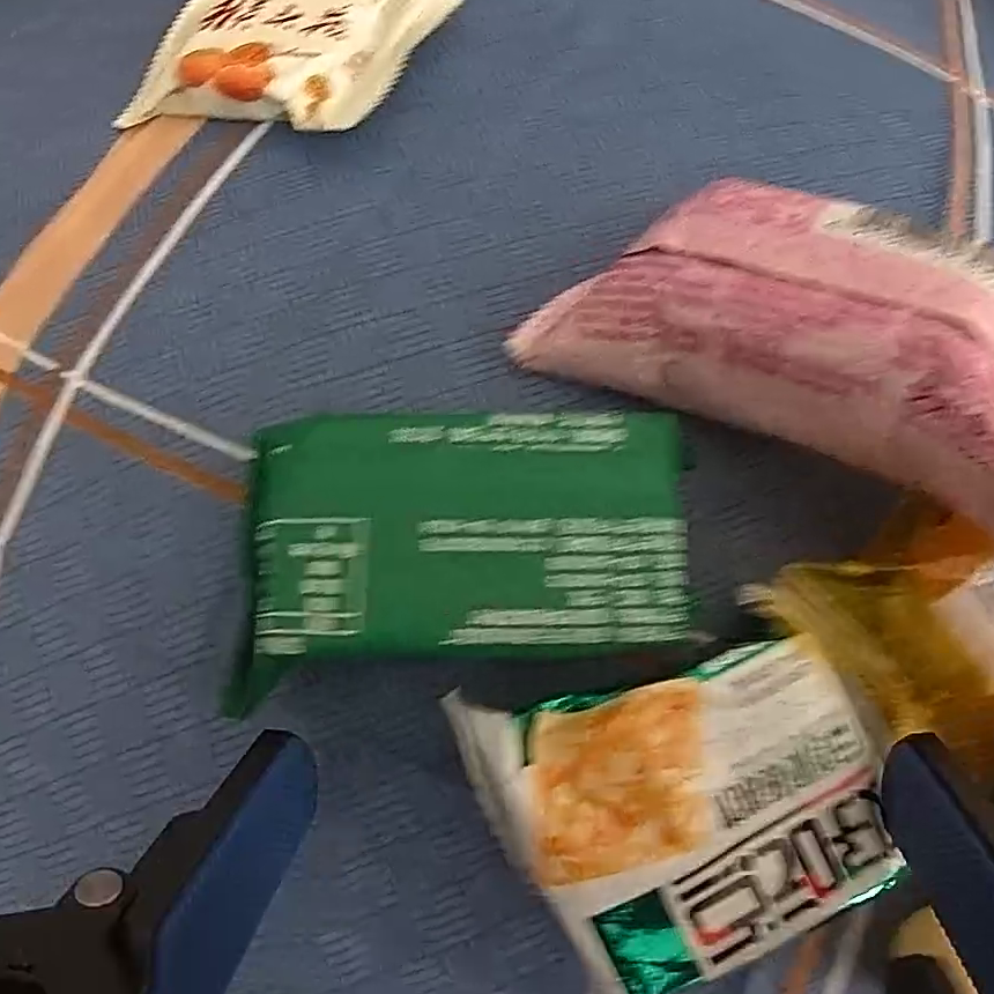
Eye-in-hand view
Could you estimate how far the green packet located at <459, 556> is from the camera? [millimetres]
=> 108
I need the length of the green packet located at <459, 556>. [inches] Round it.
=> 3
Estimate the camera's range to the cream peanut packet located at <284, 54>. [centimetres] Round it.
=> 14
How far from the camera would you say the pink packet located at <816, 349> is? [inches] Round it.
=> 4
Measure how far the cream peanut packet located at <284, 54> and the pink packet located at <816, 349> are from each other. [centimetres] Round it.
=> 15
